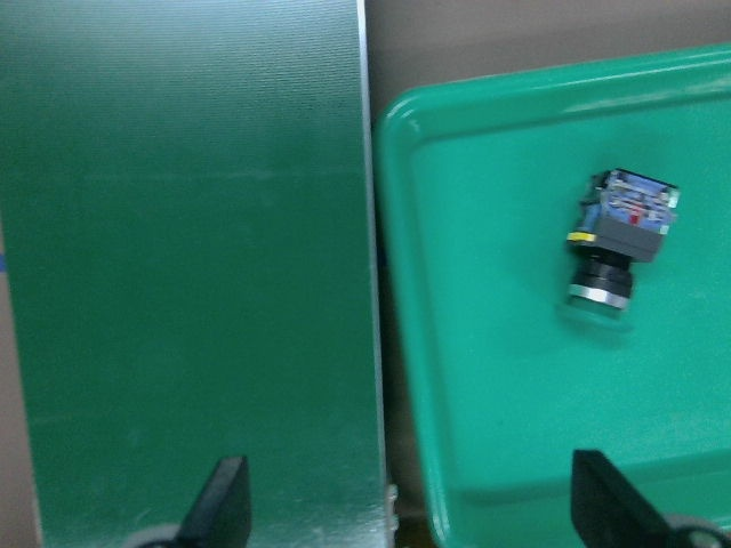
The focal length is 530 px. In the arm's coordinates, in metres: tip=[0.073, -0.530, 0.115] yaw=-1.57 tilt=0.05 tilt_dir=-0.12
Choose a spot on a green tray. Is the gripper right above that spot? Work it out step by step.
Green tray: pixel (488, 160)
Spot straight below the gripper: (390, 369)
Error right in the picture ≈ 0.052 m
Error up in the picture ≈ 0.106 m
Picture right, in the arm's axes = (cos(yaw), sin(yaw)) = (cos(-1.57), sin(-1.57)) = (0.001, -1.000)
Picture up, in the arm's axes = (-sin(yaw), cos(yaw)) = (1.000, 0.001)
Move = error right · picture right + error up · picture up = 0.052 · (0.001, -1.000) + 0.106 · (1.000, 0.001) = (0.106, -0.052) m
Goal = tip + move = (0.073, -0.530) + (0.106, -0.052) = (0.179, -0.582) m
Distance to move = √(0.106² + (-0.052)²) = 0.118 m
Lined up (within 0.02 m)? 0.118 ≥ 0.02, so no
